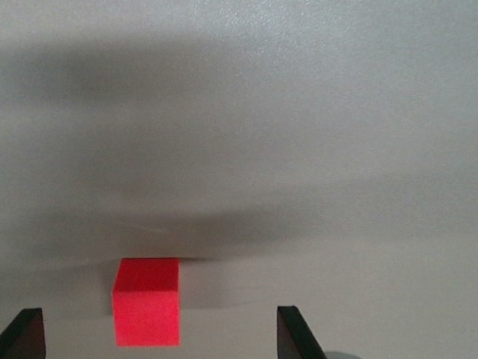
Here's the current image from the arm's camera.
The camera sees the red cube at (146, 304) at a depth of 21 cm.
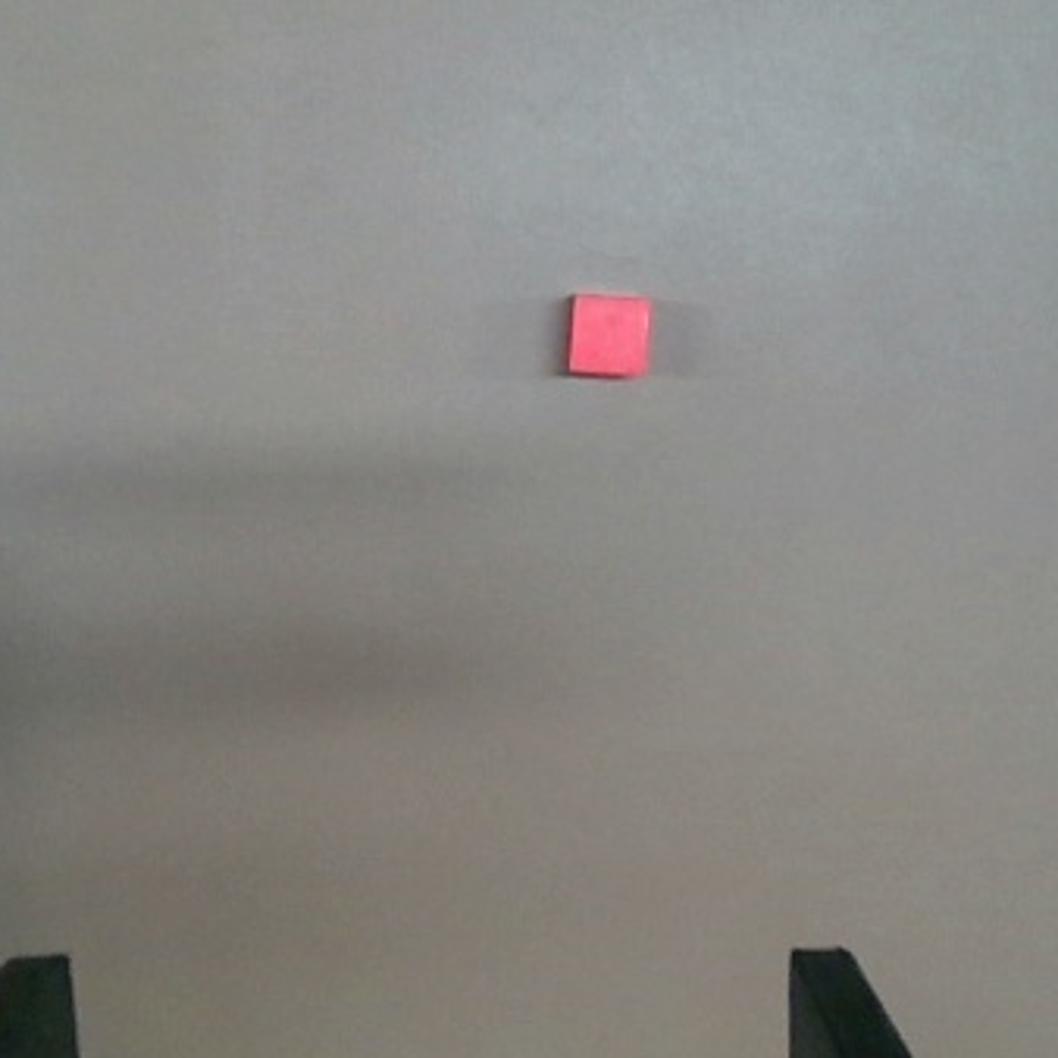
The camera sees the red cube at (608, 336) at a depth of 56 cm.
